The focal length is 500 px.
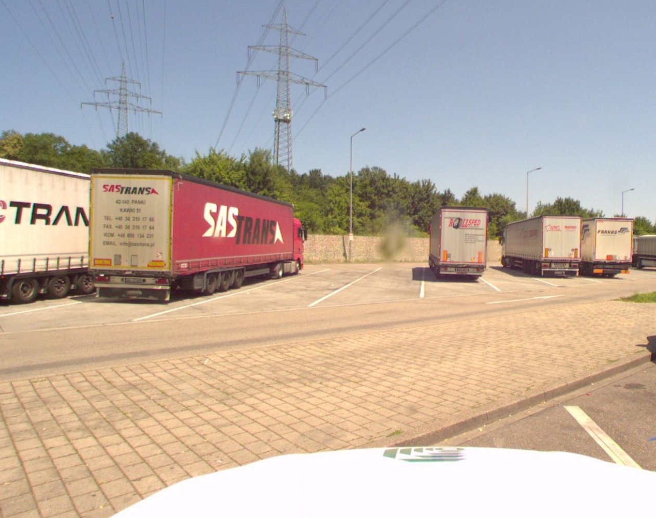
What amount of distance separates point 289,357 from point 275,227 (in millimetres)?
19196

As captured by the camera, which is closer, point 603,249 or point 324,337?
point 324,337

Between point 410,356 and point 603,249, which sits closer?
point 410,356

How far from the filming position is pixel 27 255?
53.4 feet

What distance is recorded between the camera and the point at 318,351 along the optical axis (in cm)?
743

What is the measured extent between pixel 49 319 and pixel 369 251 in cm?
3868

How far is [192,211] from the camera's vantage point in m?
17.3

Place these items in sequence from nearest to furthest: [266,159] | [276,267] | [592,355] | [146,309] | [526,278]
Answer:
[592,355], [146,309], [276,267], [526,278], [266,159]

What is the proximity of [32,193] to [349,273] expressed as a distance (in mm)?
19746

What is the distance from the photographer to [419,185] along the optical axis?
2345 inches

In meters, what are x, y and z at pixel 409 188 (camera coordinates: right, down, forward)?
(10.02, -8.26, 58.96)

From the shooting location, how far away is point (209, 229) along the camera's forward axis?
18.6 m

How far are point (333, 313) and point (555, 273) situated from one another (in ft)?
70.7

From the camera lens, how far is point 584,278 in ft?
97.1

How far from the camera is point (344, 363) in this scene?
6601mm

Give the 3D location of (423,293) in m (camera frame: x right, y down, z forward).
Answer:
(4.04, 1.39, 20.25)

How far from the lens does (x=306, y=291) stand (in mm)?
20728

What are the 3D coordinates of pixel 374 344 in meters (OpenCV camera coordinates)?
(0.78, 1.33, 7.90)

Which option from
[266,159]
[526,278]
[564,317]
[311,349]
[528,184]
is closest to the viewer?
[311,349]

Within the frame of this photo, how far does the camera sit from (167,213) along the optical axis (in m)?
16.0

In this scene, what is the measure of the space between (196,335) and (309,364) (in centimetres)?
447

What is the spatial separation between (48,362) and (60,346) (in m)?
1.79

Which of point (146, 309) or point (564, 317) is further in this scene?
point (146, 309)
